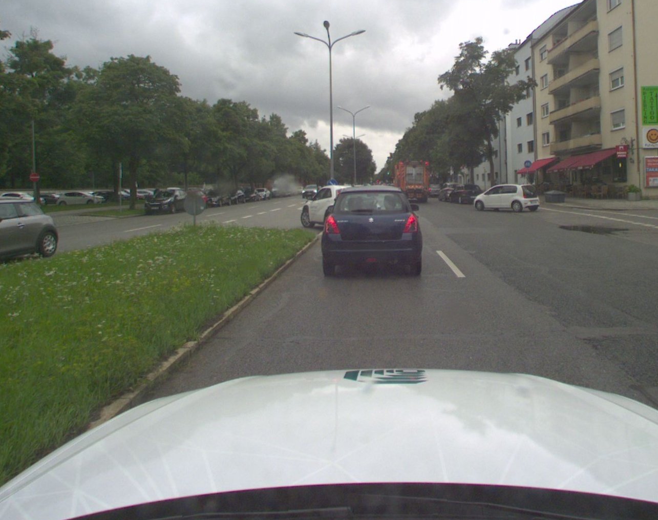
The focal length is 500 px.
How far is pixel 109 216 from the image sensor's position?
1267 inches

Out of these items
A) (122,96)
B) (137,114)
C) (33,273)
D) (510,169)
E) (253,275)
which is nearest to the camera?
(253,275)

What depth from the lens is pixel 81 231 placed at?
2175cm

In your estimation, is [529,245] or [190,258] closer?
[190,258]

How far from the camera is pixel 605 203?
27870mm

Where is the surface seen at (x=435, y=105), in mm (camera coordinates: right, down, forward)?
(13394, -19017, 59178)

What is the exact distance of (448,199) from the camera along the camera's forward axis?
3978cm

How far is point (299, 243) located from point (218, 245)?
1.73 meters

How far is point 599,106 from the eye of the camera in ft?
117

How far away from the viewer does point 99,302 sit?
5.85m

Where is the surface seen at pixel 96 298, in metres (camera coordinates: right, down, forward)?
(-2.73, 0.40, 6.34)

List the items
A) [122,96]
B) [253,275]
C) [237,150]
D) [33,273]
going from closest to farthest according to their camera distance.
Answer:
[253,275] < [33,273] < [122,96] < [237,150]

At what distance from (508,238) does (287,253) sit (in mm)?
6823

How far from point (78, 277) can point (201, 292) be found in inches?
109

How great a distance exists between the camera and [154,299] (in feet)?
18.5

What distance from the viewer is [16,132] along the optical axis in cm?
2186

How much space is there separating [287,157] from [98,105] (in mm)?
41811

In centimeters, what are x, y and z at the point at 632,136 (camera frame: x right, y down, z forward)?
(1949, -768, 2928)

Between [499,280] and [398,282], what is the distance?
1567 mm

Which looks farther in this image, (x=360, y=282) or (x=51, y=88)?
(x=51, y=88)

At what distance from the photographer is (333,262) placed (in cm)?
816

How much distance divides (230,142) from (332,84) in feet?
87.1
